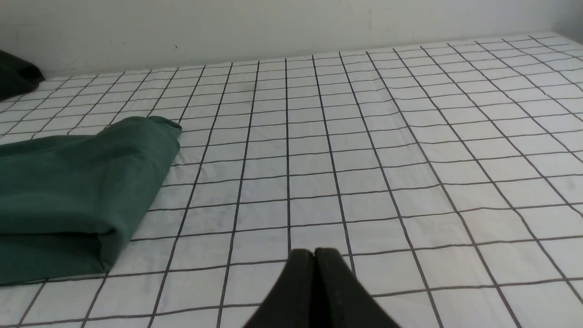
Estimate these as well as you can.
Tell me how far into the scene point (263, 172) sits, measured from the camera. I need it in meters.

0.430

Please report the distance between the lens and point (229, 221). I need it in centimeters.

36.9

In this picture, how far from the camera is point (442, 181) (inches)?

15.3

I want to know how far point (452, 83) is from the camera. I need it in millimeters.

576

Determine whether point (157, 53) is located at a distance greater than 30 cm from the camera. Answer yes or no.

Yes

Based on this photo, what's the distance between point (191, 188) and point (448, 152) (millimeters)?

266

